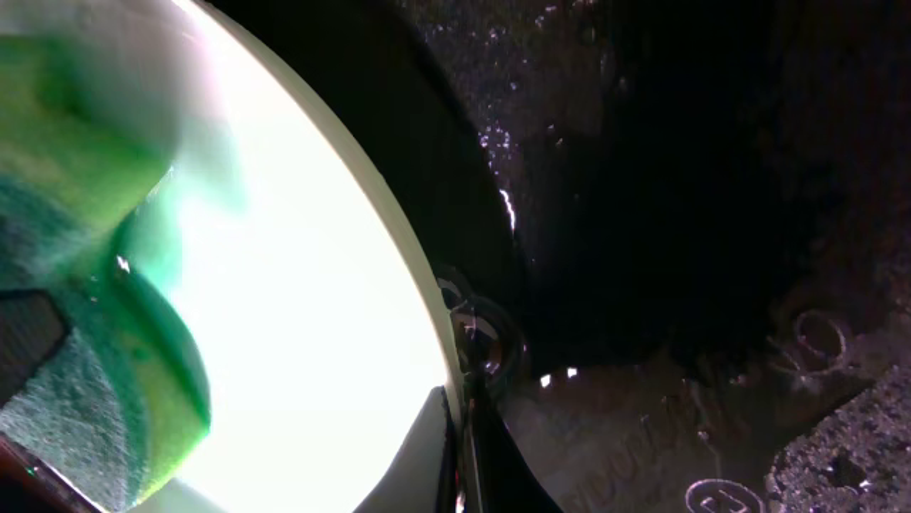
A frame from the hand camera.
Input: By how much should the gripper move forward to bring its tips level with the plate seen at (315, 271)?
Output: 1.8 cm.
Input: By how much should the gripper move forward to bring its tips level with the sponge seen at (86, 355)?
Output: 2.8 cm.
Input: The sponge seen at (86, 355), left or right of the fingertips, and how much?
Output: Left by 9.8 cm.
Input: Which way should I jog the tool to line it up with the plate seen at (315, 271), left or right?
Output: Left.
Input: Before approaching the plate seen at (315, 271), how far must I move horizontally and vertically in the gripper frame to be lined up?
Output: Left by 3.0 cm / up by 2.6 cm.
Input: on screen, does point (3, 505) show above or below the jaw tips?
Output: Below.
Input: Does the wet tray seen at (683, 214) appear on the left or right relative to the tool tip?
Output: Right.
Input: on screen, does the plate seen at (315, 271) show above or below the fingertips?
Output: Above.
